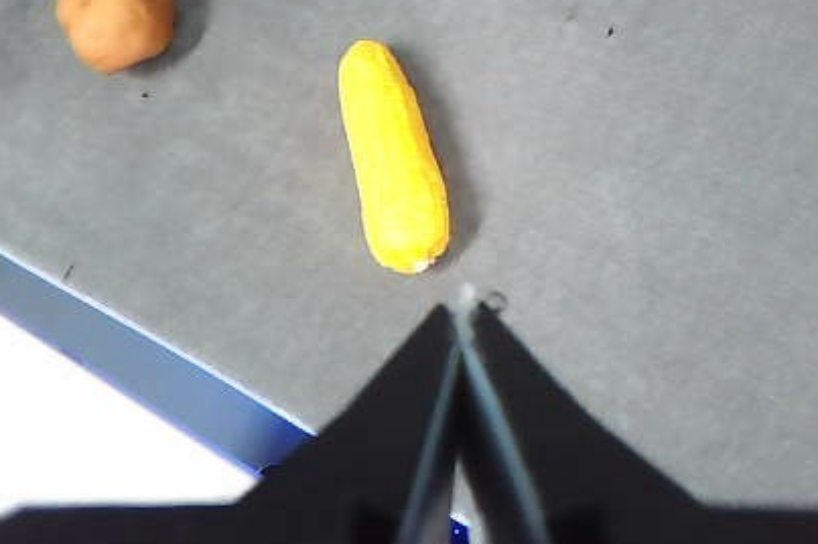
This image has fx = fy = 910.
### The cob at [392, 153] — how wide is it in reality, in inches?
~1.7 inches

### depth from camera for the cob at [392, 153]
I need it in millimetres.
~459 millimetres

